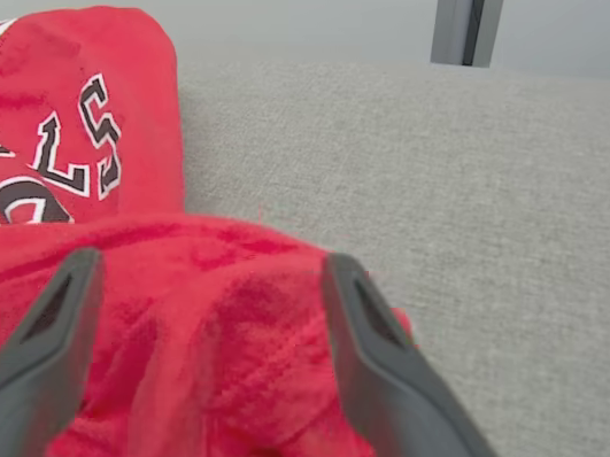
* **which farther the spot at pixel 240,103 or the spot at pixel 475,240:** The spot at pixel 240,103
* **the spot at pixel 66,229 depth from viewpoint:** 14.4 centimetres
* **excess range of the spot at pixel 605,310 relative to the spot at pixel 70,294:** 10.6 centimetres
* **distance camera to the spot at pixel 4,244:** 14.2 centimetres
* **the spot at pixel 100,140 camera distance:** 22.1 centimetres
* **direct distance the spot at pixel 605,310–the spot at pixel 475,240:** 4.8 centimetres
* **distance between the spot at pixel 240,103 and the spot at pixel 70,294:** 24.6 centimetres
